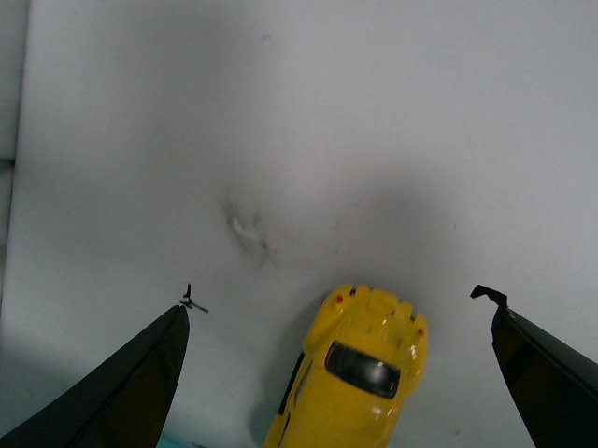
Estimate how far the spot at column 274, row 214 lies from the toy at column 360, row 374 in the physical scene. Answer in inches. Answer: 2.8 inches
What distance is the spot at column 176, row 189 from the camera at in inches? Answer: 6.5 inches
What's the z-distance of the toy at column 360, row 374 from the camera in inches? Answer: 4.9 inches
